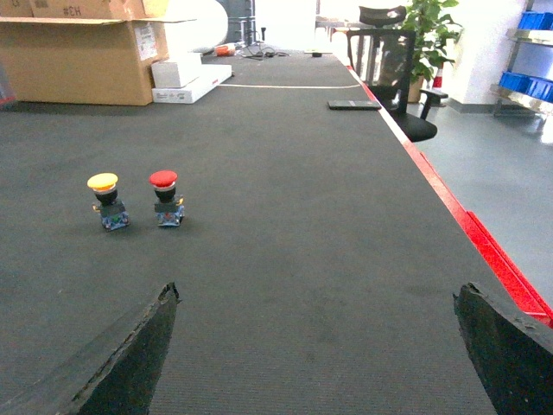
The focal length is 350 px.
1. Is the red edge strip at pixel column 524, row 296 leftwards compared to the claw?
No
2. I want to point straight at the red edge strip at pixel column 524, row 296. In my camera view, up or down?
Down
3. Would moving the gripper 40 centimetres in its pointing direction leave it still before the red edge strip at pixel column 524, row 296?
No
